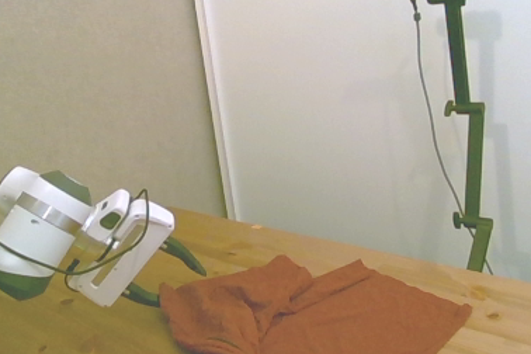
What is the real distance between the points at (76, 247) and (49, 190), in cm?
13.9
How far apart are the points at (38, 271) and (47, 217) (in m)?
0.073
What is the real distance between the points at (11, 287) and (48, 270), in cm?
5.1
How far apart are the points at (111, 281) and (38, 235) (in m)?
0.210
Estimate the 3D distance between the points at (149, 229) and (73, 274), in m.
0.156
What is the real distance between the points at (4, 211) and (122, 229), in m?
0.173
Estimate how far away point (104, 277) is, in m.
0.904
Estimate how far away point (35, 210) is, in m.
0.740
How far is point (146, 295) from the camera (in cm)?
93.4
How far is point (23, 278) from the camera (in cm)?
72.2
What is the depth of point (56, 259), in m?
0.756
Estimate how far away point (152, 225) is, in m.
0.877
